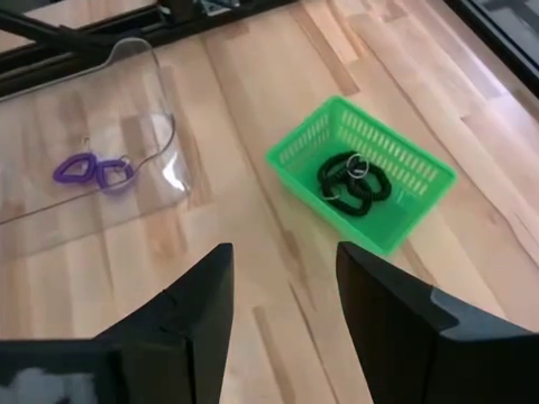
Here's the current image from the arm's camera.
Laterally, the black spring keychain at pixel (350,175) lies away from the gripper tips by 8.9 centimetres to the right.
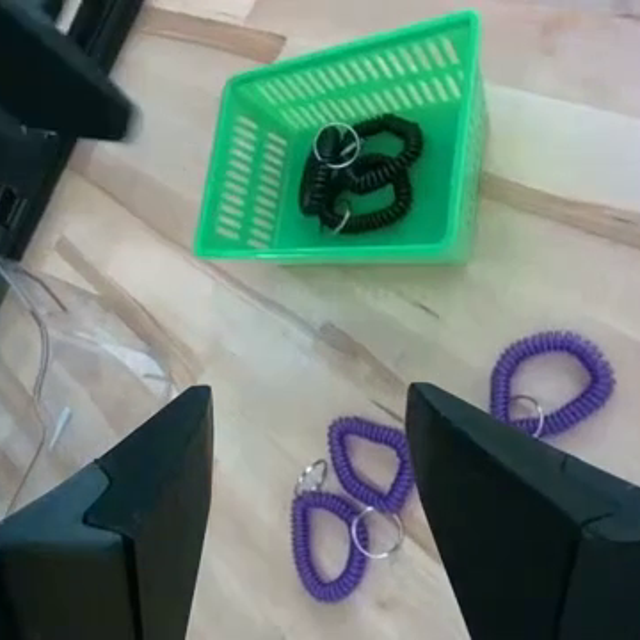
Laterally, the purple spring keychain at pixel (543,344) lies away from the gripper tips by 11.3 centimetres to the right.
